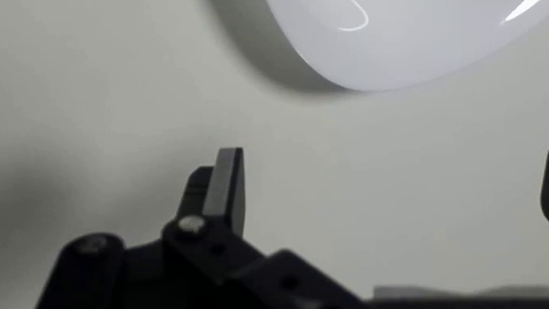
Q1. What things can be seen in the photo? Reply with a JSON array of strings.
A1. ["glossy white rounded object", "black gripper", "pale grey surface"]

Q2. Which is closer to the camera if you compare the spot at x=526, y=140 and the smaller white dish at pixel x=420, y=9? Return JSON.
A2. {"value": "smaller white dish at pixel x=420, y=9"}

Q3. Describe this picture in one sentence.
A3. A black gripper is seen over a pale grey surface, with part of a glossy white rounded object, possibly a dish, at the top right.

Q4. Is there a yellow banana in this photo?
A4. No, there is no banana in view.

